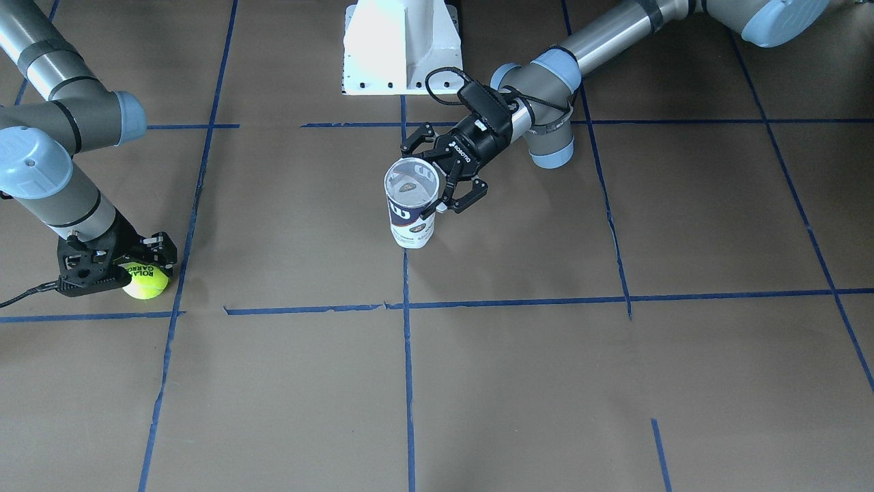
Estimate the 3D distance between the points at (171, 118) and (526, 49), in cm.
79.4
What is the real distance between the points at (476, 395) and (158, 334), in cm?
54.3
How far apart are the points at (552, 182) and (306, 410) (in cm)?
62.5
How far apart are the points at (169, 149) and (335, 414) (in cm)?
62.7
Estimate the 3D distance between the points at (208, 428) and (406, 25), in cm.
80.5
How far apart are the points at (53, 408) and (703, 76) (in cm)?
142.5
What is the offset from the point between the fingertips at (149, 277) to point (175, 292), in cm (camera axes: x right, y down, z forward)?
3.9, 2.7, 0.8
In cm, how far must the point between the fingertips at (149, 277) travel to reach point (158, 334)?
10.0
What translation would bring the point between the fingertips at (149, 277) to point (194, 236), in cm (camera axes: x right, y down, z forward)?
4.7, -7.2, 5.9
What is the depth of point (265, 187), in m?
0.920
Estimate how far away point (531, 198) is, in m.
0.937
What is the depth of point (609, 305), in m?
0.850
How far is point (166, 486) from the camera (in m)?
0.705
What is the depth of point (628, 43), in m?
0.836
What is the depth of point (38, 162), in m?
0.527
